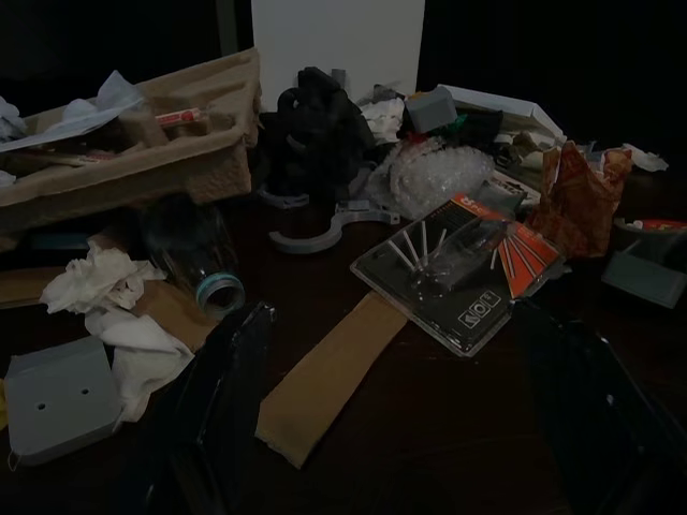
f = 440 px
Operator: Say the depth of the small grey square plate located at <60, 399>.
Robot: Looks like 22.4 cm.
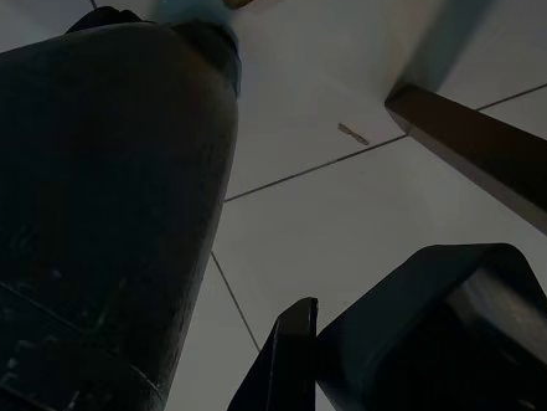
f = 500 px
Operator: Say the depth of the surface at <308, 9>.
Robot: Looks like 55.4 cm.
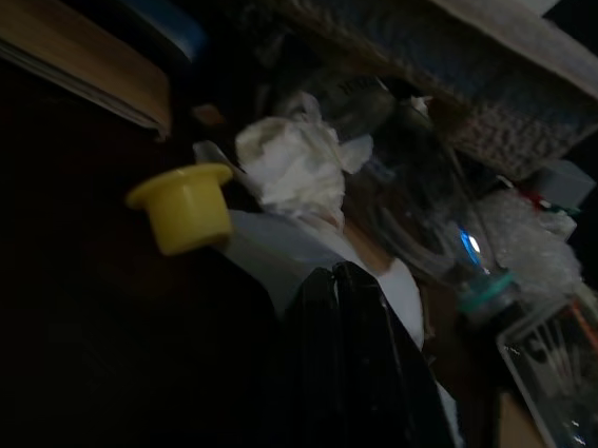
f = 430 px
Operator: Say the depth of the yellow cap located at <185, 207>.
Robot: Looks like 12.2 cm.
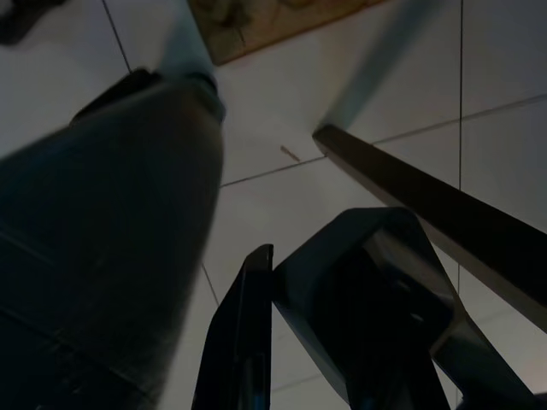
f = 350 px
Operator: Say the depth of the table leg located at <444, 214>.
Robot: Looks like 30.0 cm.
